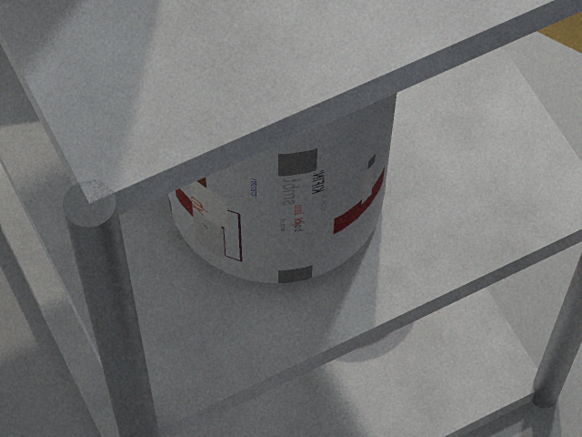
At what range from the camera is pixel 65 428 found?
31.64 inches

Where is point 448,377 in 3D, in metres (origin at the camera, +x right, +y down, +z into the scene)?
(0.078, 0.079, 0.803)

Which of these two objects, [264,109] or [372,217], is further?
[372,217]

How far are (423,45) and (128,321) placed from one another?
12.2 cm

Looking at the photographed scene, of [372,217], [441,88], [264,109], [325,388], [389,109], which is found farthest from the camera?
[325,388]

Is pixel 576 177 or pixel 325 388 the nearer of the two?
pixel 576 177

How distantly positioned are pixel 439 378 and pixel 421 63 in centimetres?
36.9

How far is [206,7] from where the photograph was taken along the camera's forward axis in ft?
1.516

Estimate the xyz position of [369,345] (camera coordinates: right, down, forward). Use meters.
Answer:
(0.039, 0.063, 0.811)

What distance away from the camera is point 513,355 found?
31.86 inches

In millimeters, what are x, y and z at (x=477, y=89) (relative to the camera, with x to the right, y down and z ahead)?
(77, -53, 666)

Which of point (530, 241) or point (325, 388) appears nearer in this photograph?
point (530, 241)

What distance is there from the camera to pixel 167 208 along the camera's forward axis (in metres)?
0.639

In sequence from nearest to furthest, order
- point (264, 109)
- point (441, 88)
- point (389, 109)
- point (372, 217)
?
point (264, 109), point (389, 109), point (372, 217), point (441, 88)

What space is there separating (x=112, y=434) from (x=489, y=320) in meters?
0.197

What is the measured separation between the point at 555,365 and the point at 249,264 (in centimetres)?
21.6

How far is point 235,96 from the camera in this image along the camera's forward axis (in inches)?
17.66

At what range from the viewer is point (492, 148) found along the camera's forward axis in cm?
65.3

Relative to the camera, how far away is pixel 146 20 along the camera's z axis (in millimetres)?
460

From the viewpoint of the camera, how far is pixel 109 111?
0.446 meters

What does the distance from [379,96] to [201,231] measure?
15.7 centimetres

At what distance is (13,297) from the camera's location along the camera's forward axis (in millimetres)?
836

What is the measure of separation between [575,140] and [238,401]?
0.340 meters
